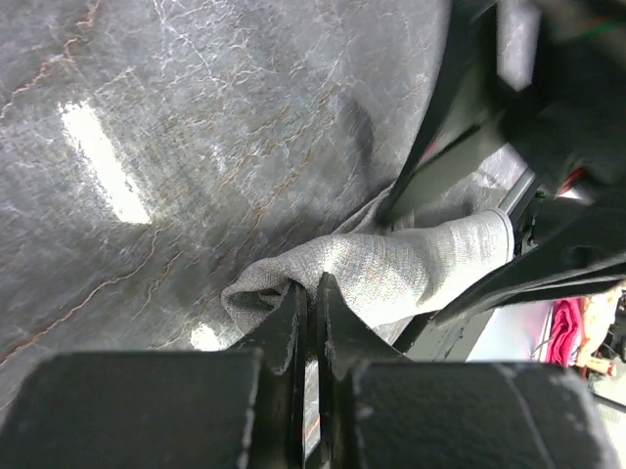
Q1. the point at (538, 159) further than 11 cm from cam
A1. yes

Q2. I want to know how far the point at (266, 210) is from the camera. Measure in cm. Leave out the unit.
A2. 15.9

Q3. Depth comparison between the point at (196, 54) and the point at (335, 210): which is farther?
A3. point at (335, 210)

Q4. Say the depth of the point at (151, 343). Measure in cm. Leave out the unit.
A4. 13.3

